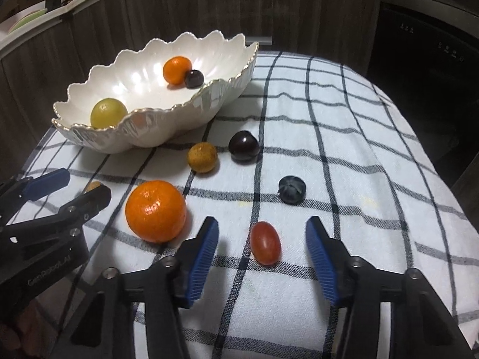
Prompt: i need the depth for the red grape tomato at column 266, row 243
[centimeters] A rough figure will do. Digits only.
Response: 12

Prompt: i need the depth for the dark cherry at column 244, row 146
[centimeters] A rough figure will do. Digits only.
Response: 18

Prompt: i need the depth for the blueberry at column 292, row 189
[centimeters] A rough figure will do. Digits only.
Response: 15

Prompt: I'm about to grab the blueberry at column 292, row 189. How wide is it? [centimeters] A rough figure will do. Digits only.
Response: 2

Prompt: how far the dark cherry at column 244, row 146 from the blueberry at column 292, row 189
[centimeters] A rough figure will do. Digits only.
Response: 6

